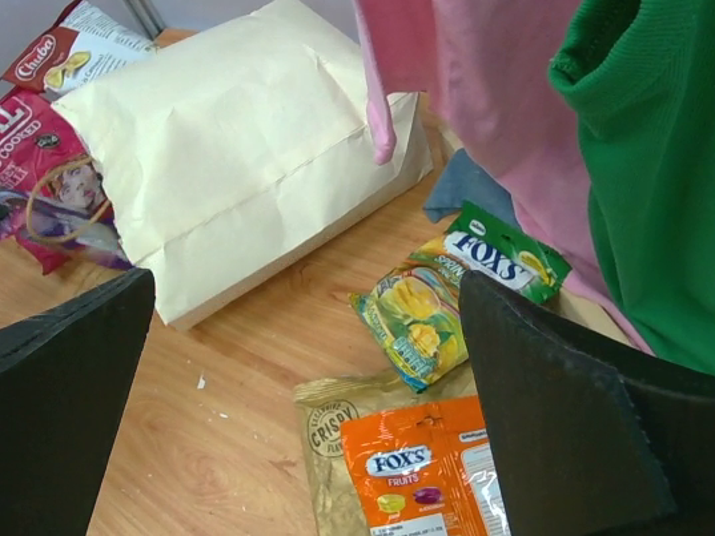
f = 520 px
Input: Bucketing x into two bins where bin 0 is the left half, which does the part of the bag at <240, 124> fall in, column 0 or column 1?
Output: column 0
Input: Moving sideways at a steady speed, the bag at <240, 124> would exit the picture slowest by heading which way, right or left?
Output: right
